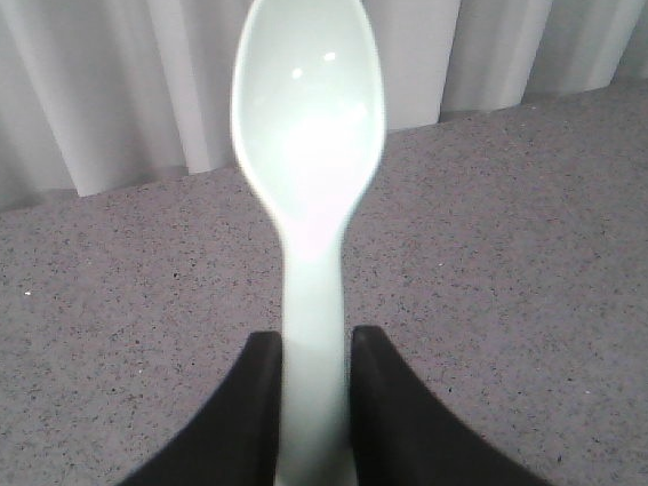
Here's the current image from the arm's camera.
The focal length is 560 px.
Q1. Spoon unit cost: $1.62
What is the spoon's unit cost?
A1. The spoon's unit cost is $1.62.

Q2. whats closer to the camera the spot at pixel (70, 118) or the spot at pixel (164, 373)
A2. the spot at pixel (164, 373)

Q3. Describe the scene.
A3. A pale mint-white spoon stands upright in the view, with its handle between two dark gripper fingers. Behind it is a grey-brown speckled surface. Along the top is a white backdrop with vertical folds.

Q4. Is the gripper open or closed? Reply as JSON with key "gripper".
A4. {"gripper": "closed"}

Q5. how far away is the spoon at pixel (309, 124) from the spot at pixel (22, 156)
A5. ~57.0 cm

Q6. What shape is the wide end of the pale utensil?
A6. A long, rounded oval

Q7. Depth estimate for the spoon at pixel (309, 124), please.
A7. ~16.1 cm

